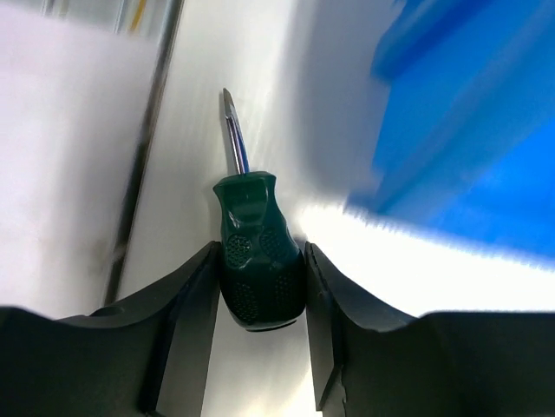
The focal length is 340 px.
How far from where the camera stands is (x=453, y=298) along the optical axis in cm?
15.8

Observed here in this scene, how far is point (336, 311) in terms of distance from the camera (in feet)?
0.256

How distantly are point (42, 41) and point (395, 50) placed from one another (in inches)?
5.73

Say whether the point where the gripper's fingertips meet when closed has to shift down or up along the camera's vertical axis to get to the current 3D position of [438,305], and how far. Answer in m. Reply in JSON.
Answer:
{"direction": "down", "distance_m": 0.026}

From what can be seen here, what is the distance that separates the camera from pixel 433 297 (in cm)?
15.8

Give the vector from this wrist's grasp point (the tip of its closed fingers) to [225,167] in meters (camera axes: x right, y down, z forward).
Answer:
(-0.016, -0.037, -0.002)

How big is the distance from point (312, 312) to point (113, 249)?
3.73 inches

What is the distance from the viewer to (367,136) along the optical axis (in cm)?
14.8

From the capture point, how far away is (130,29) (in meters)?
0.139

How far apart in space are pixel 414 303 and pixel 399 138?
3.00 inches

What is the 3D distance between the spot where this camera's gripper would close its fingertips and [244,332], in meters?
0.039

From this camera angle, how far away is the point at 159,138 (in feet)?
0.475

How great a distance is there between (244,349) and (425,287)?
8.9cm

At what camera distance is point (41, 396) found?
1.49 inches

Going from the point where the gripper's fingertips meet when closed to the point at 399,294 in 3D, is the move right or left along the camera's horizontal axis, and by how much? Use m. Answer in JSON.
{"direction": "right", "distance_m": 0.063}

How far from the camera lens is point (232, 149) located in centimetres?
14.2

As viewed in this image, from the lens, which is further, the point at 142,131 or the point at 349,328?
the point at 142,131

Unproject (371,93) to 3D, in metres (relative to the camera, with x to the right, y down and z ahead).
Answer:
(0.041, -0.052, 0.146)

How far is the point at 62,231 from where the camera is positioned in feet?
0.474

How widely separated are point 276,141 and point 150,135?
2.10 inches

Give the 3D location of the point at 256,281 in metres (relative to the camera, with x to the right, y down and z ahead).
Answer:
(-0.008, 0.025, 0.126)

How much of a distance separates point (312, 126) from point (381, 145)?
0.031 metres

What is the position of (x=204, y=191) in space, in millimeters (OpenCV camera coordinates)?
(-32, -10, 148)

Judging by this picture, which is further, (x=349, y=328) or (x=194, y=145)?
(x=194, y=145)
